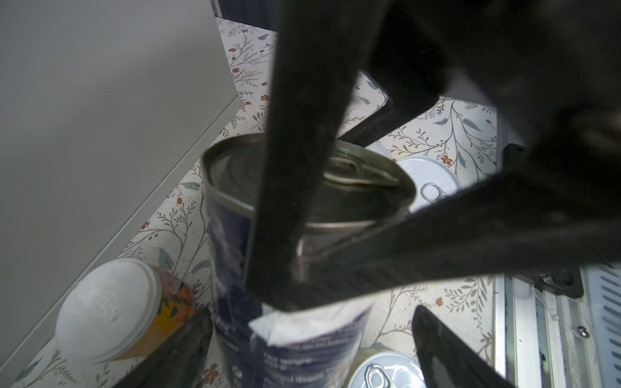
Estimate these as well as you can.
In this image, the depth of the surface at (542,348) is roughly 0.211 m.
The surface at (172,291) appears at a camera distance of 0.200 m.
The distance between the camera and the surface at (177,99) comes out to 0.263 m.
